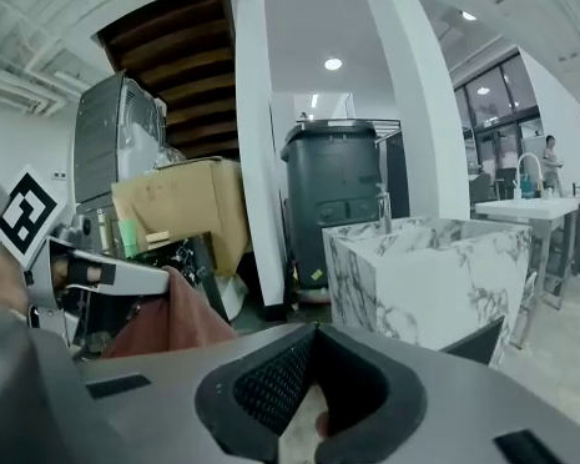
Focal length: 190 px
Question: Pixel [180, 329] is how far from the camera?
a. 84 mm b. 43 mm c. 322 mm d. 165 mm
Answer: d. 165 mm

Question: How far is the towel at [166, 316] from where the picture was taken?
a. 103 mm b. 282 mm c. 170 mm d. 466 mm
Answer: c. 170 mm

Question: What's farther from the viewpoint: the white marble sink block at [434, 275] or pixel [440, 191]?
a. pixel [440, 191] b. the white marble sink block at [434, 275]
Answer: a. pixel [440, 191]

